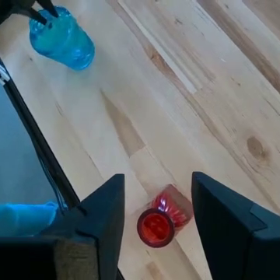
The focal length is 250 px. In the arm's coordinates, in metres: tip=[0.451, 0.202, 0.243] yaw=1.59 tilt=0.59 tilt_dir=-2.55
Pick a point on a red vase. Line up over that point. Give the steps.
Red vase: pixel (159, 220)
Spot straight below the gripper: (205, 175)
Error right in the picture ~ -0.038 m
Error up in the picture ~ -0.042 m
Picture right, in the arm's axes = (cos(yaw), sin(yaw)) = (cos(1.59), sin(1.59)) = (-0.019, 1.000)
Picture up, in the arm's axes = (-sin(yaw), cos(yaw)) = (-1.000, -0.019)
Move = error right * picture right + error up * picture up = -0.038 * (-0.019, 1.000) + (-0.042) * (-1.000, -0.019) = (0.043, -0.037) m
Goal = tip + move = (0.451, 0.202) + (0.043, -0.037) = (0.494, 0.165) m
Length of the move = sqrt(0.043**2 + (-0.037)**2) = 0.057 m
Lined up to begin with (within 0.02 m)? 0.057 >= 0.02, so no
